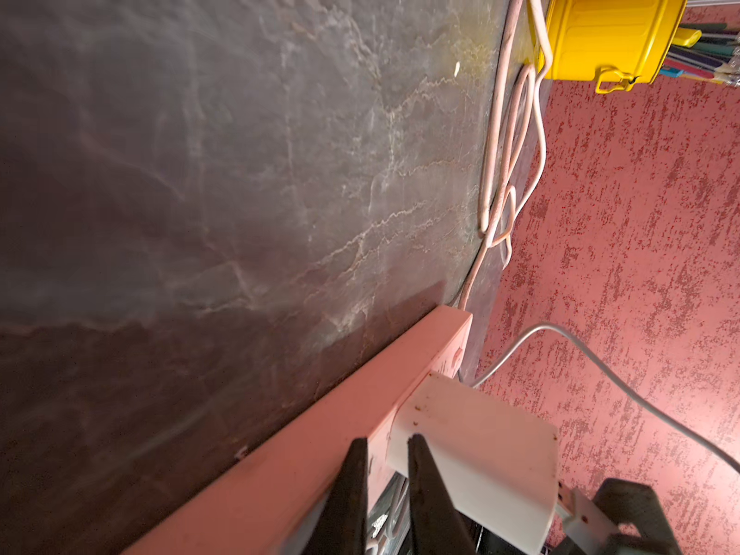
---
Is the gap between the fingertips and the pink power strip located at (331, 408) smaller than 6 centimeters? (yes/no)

Yes.

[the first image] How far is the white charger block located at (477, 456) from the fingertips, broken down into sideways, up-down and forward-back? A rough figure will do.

Right 3 centimeters, down 1 centimeter and forward 1 centimeter.

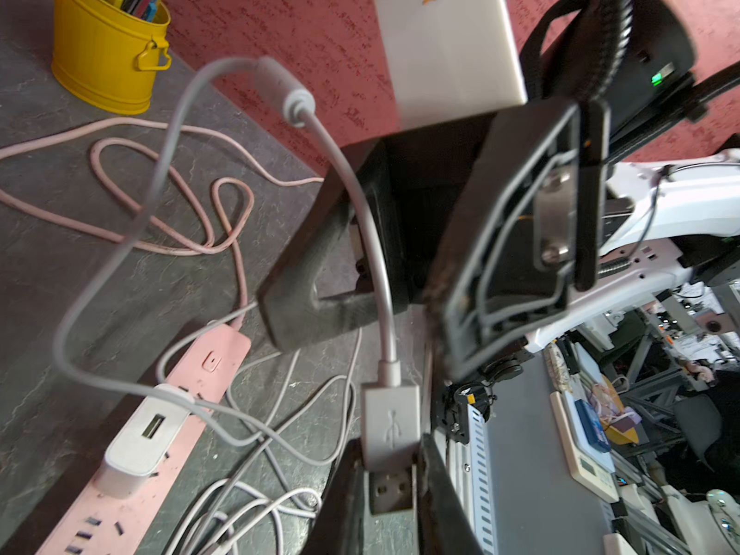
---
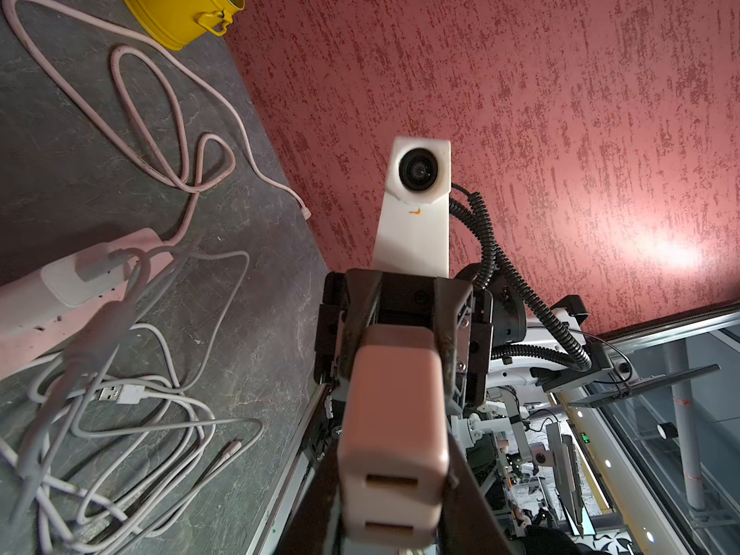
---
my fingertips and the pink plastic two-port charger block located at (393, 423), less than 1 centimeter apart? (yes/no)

No.

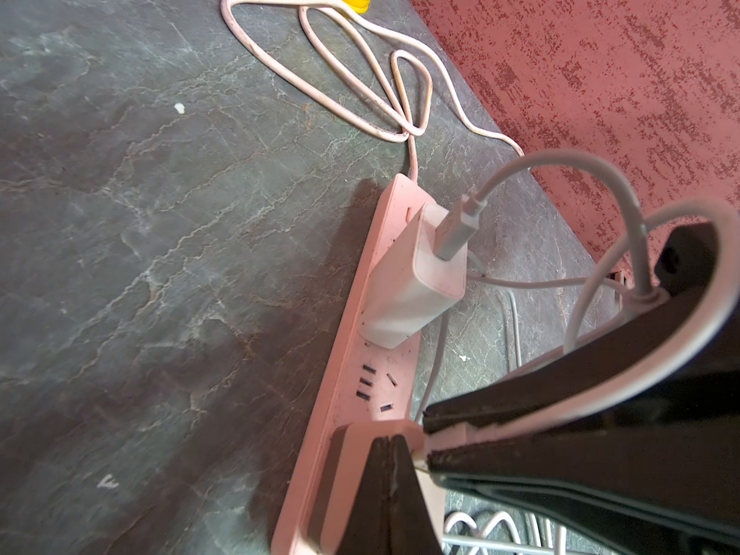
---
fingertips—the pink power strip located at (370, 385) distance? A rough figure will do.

About 6 centimeters.

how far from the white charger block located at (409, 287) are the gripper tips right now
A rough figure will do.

About 6 centimeters.

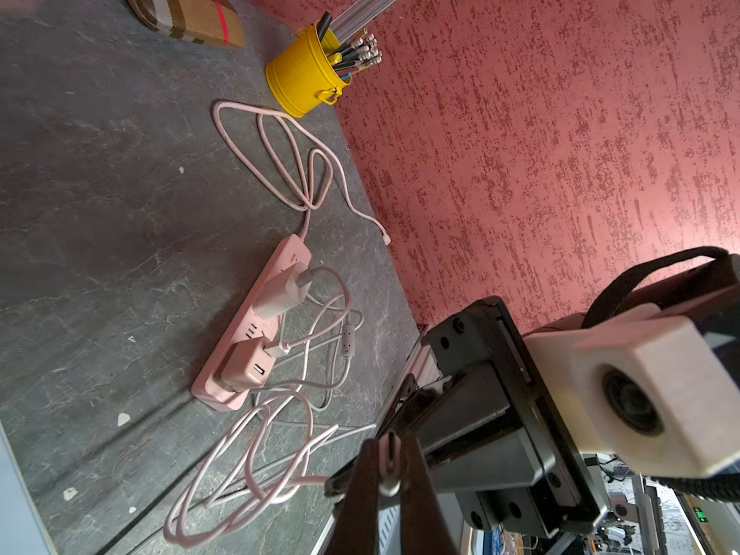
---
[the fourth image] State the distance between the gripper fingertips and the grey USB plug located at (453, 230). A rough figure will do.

About 8 centimeters.

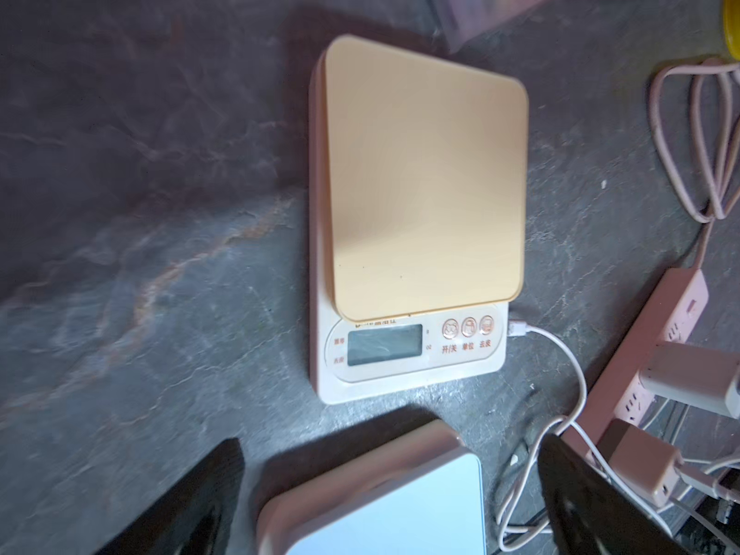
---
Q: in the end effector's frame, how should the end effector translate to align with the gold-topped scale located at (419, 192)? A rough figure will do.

Right 2 centimeters and up 5 centimeters.

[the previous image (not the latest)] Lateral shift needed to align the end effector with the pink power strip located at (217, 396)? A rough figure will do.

Left 16 centimeters.

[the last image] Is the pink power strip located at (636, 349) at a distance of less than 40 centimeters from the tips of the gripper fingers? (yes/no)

Yes.

